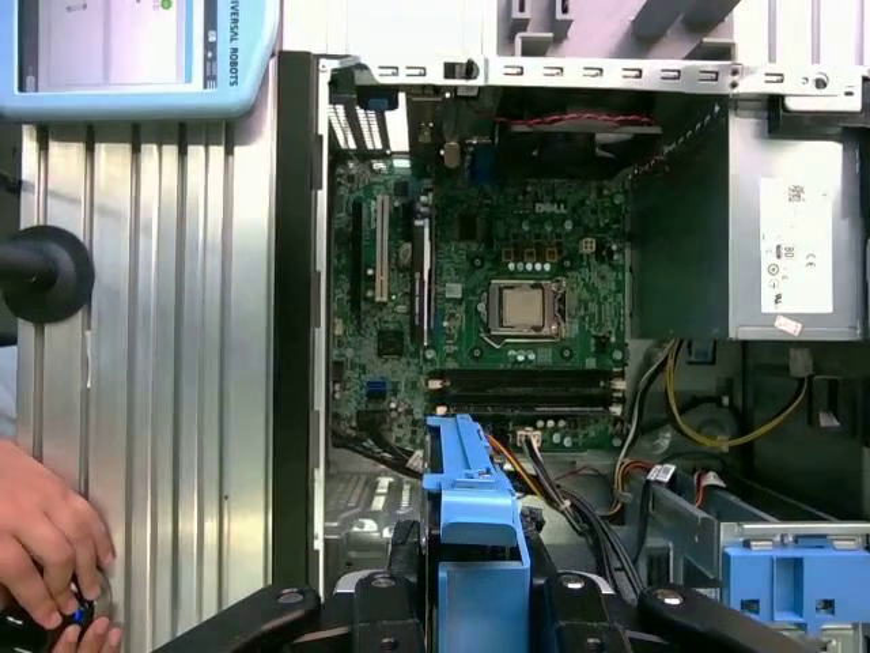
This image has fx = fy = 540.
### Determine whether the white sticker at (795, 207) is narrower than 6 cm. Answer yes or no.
Yes

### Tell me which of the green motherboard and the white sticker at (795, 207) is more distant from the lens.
green motherboard

